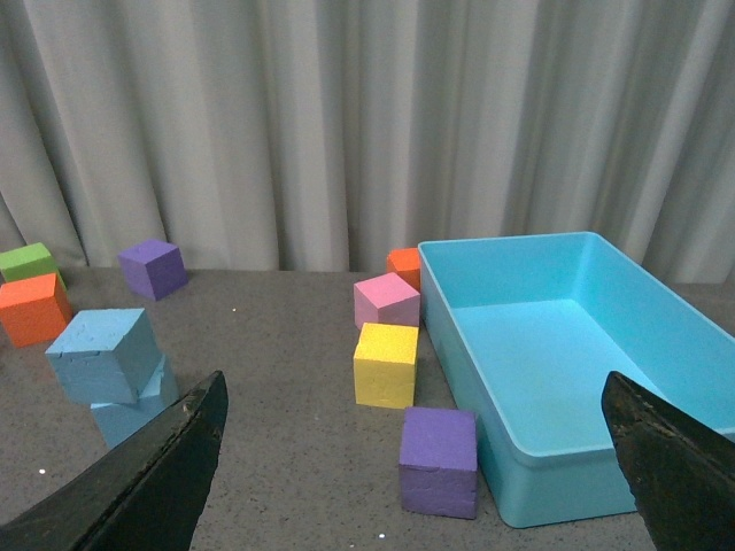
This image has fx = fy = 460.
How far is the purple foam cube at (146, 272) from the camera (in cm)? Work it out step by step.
Real span ≈ 8.0 cm
Edges: (127, 280), (181, 258)
Apparent span = √((181 − 127)² + (280 − 258)²) = 58 px
Depth = focal length × real span ÷ apparent span = 460 × 8.0 ÷ 58 = 63.4 cm
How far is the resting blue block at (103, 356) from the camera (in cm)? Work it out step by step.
Real span ≈ 7.9 cm
Edges: (102, 310), (105, 402)
Apparent span = √((105 − 102)² + (402 − 310)²) = 92 px
Depth = focal length × real span ÷ apparent span = 460 × 7.9 ÷ 92 = 39.5 cm
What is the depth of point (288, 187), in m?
0.671
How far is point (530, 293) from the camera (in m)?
0.620
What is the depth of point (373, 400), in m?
0.461
